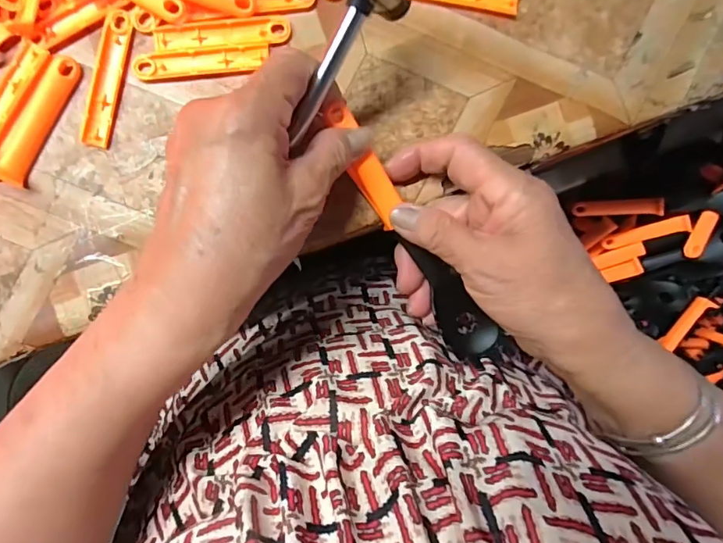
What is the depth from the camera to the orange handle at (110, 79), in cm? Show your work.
Opposite edges: (122, 9), (93, 147)
Actual size across the line of sight ~ 7.8 cm
Size in pixels = sqrt((122 - 93)**2 + (147 - 9)**2) = 141 px
Focal length ~ 470 px
Depth = focal length * actual size / size in pixels = 470 * 7.8 / 141 = 26.0 cm
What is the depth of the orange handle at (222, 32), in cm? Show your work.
Opposite edges: (153, 39), (291, 29)
Actual size across the line of sight ~ 7.8 cm
Size in pixels = sqrt((291 - 153)**2 + (39 - 29)**2) = 138 px
Depth = focal length * actual size / size in pixels = 470 * 7.8 / 138 = 26.6 cm
